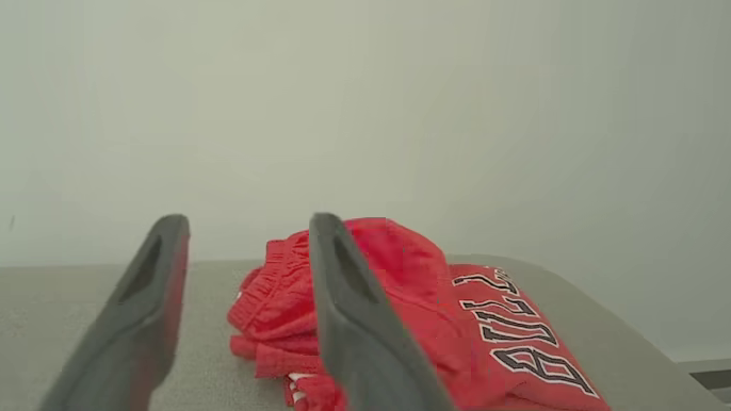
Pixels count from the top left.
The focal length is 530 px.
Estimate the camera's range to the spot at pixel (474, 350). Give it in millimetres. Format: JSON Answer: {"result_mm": 361}
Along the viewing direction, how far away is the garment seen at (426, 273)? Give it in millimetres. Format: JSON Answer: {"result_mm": 373}
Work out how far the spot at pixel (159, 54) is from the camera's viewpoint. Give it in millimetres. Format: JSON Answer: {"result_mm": 598}
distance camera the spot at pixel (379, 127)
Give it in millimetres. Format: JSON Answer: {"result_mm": 679}
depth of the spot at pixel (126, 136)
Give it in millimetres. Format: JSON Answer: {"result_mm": 613}
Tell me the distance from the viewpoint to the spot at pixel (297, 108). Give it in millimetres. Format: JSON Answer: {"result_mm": 651}
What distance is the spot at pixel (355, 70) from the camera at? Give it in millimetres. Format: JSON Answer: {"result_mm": 655}
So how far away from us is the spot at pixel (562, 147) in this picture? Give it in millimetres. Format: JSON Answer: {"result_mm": 736}
